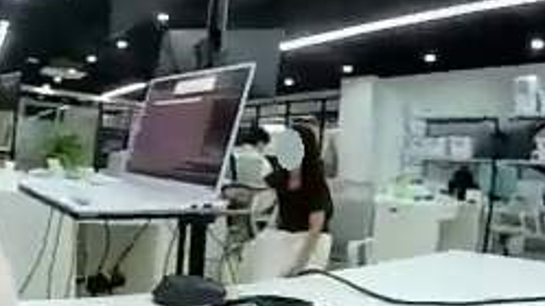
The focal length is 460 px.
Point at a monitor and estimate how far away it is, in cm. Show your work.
Pixel: (189, 121)
Endpoints: (170, 181), (200, 73)
Apparent size = √((200 − 170)² + (181 − 73)²) = 112 px
True size ≈ 21.4 cm
Distance from the camera = focal length × true size ÷ apparent size = 460 × 21.4 ÷ 112 = 87.9 cm
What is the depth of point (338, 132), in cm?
589.7
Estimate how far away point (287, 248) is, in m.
2.256
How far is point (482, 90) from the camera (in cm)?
523.9
